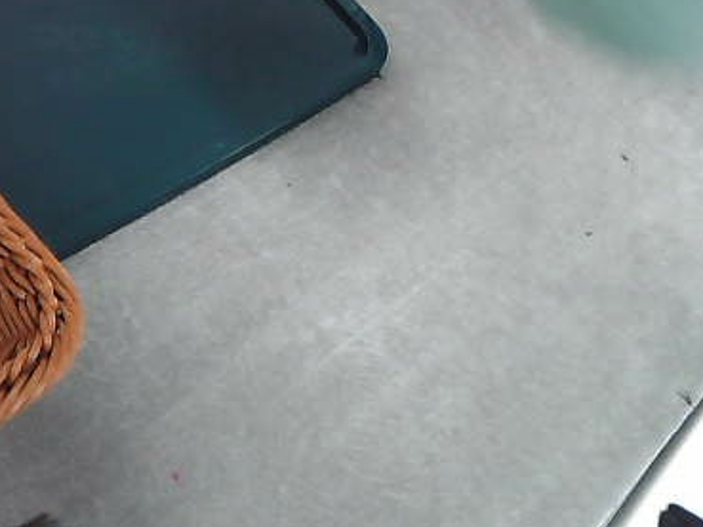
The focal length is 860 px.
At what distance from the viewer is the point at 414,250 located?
44.8cm

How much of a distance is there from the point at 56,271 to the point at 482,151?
0.276 m

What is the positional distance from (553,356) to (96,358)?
229 millimetres

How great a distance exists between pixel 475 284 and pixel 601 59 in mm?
223

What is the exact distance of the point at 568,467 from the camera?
41.5 centimetres

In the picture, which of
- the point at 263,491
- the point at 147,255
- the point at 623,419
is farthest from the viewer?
the point at 623,419

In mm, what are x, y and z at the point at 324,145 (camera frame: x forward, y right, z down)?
(461, -14, -62)

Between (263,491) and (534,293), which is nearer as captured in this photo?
(263,491)

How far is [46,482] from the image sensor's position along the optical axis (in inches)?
12.86

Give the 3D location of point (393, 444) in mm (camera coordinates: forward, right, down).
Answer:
(387, 19, 82)

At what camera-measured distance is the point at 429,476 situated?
0.386 meters

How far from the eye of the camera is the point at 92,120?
1.355 feet

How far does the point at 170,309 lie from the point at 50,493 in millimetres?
94

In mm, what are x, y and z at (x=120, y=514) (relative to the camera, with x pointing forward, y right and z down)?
(331, -89, 97)

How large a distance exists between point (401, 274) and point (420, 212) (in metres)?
0.043

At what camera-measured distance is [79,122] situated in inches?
16.13

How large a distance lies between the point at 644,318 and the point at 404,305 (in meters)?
0.149

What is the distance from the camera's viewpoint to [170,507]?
1.110 ft

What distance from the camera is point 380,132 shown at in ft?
1.577

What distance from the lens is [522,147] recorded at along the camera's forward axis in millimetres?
517

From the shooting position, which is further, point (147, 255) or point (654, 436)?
point (654, 436)

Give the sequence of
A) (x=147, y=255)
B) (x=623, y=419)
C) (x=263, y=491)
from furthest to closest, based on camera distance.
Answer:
(x=623, y=419) → (x=147, y=255) → (x=263, y=491)

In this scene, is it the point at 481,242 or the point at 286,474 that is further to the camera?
the point at 481,242
